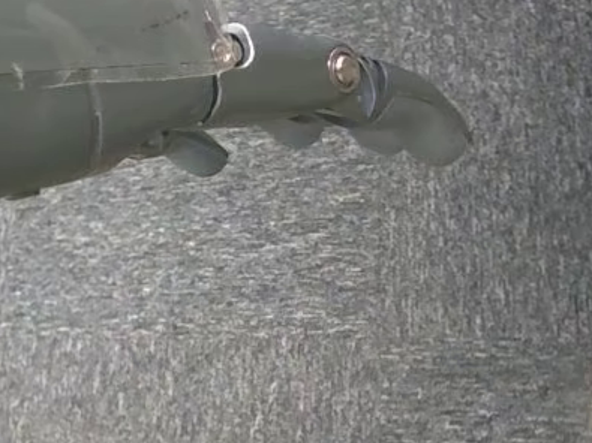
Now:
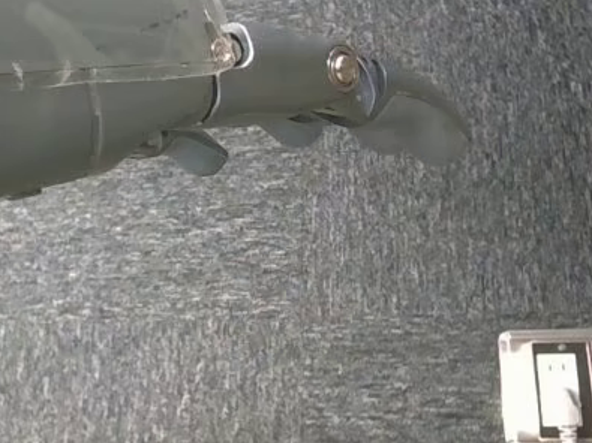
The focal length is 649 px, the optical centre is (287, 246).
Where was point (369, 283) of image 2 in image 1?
[451, 303]
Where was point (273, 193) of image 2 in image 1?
[349, 207]
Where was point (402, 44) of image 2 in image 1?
[486, 46]
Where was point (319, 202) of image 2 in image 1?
[398, 217]
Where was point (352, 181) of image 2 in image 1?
[433, 194]
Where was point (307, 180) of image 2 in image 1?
[385, 193]
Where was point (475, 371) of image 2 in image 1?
[568, 400]
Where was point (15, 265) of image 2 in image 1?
[91, 279]
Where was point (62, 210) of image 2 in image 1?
[136, 224]
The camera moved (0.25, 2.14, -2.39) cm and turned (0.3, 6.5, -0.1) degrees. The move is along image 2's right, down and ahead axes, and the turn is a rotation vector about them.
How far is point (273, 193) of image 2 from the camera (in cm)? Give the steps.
Match in image 1: (349, 207)
Lens distortion: small
Without the rotation = (349, 207) rotated by (-0.3, -6.5, 0.1) degrees = (275, 211)
Parallax in y = 211 - 193 = 18 px
Pixels from centre = 211 - 246 = -35 px
Depth = (focal length * move down - pixels from centre * move ahead) / parallax = (649 * 2.14 - (-35) * (-2.39)) / 18 = (1388.86 - 83.65) / 18 = 1305.21 / 18 = 72.5 cm
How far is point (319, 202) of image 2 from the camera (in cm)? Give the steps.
Match in image 1: (398, 217)
Lens distortion: small
Without the rotation = (398, 217) rotated by (-0.3, -6.5, 0.1) degrees = (323, 221)
Parallax in y = 221 - 202 = 19 px
Pixels from centre = 221 - 246 = -25 px
Depth = (focal length * move down - pixels from centre * move ahead) / parallax = (649 * 2.14 - (-25) * (-2.39)) / 19 = (1388.86 - 59.75) / 19 = 1329.11 / 19 = 70.0 cm
